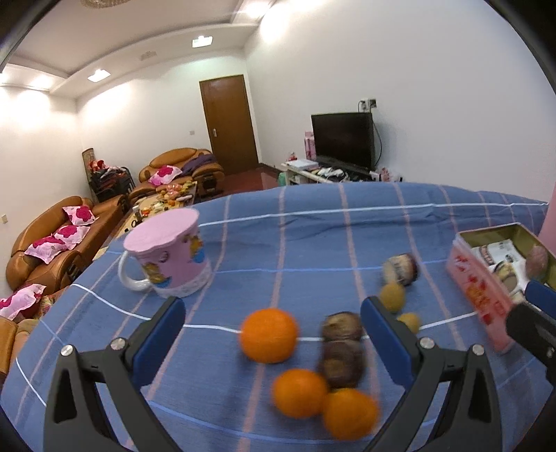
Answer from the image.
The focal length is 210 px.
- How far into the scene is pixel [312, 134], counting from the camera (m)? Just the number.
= 2.028
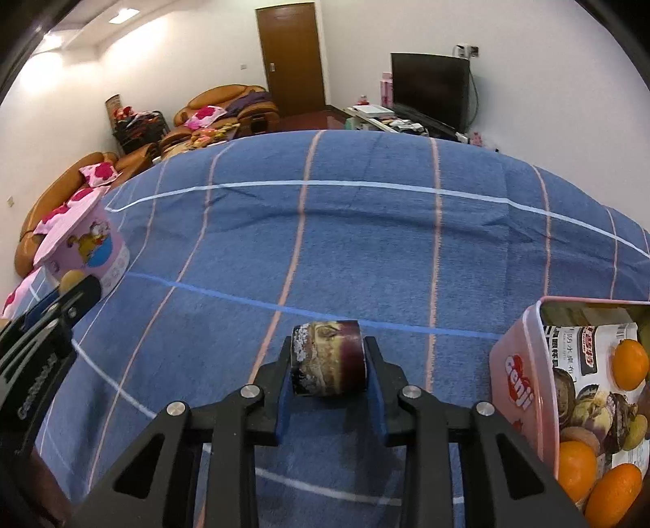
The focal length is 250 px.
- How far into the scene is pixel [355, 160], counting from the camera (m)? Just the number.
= 0.159
